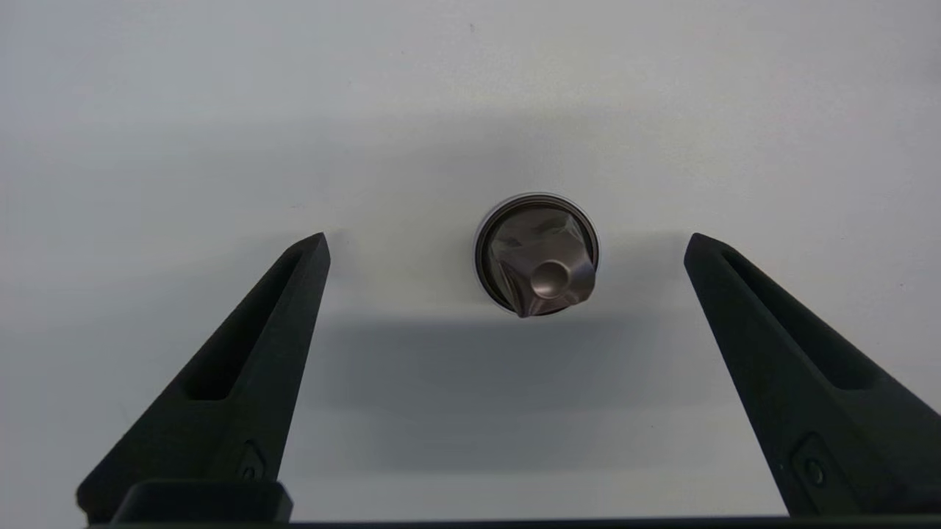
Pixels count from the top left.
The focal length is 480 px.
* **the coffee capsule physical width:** 4 centimetres
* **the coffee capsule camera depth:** 11 centimetres
